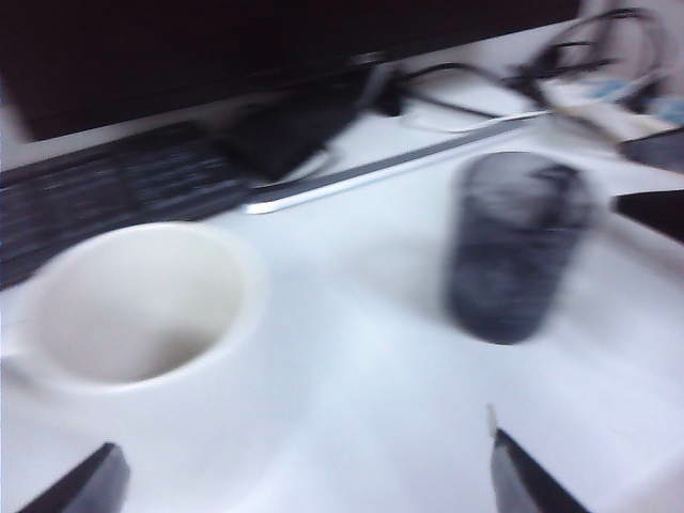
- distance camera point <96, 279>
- 20 centimeters
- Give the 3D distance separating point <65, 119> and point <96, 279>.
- 20 centimeters
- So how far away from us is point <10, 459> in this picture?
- 26 centimeters
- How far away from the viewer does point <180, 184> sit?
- 39 centimeters
